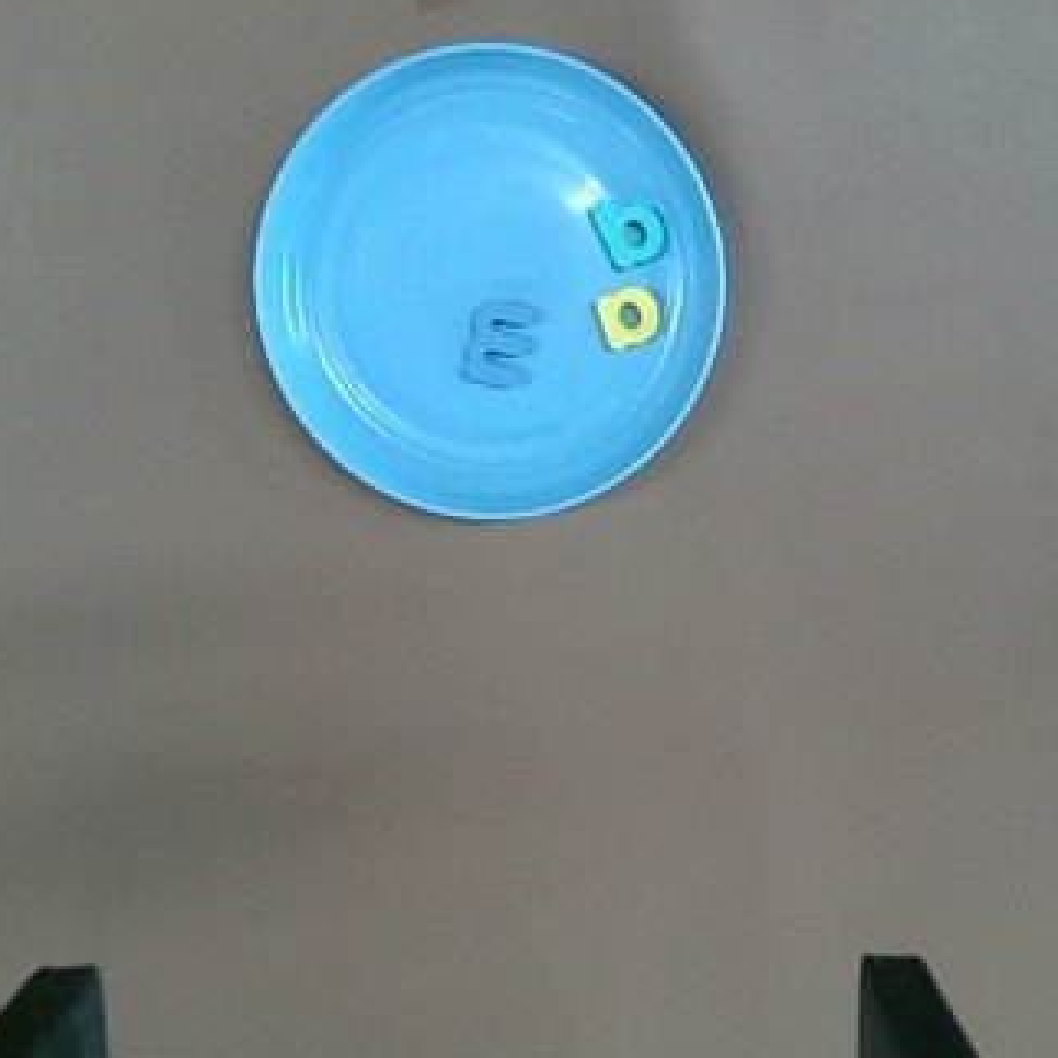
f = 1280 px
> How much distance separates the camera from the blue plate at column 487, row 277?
Around 552 mm.
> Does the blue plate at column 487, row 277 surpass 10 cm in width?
Yes.
